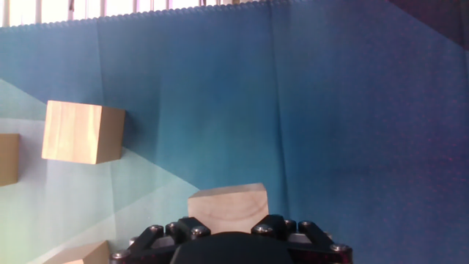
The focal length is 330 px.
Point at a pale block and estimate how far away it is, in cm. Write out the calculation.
Pixel: (9, 138)
Edge pixels: (9, 133), (9, 184)
Size in the image = 184 − 133 = 51 px
Real size ≈ 5.9 cm
Depth = focal length × real size ÷ size in the image = 330 × 5.9 ÷ 51 = 38.2 cm
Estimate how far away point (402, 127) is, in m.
0.385
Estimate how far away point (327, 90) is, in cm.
38.8
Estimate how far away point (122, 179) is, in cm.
39.6
